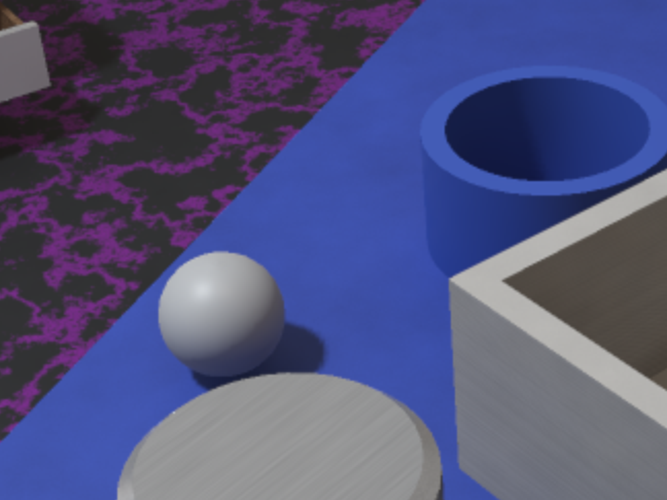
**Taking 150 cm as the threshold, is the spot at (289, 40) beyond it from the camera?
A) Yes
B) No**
A) Yes

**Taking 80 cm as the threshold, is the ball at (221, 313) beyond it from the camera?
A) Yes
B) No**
B) No

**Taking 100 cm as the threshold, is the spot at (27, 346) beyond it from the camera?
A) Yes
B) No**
A) Yes

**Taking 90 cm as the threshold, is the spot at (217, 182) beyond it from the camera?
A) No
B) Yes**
B) Yes

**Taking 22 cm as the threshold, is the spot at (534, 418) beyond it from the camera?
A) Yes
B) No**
A) Yes

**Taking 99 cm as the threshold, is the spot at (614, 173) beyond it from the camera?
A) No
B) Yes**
A) No

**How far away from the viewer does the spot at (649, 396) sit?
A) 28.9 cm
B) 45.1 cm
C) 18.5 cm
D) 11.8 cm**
B) 45.1 cm

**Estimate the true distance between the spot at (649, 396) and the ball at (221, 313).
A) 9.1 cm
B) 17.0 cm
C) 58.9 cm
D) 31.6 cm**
B) 17.0 cm

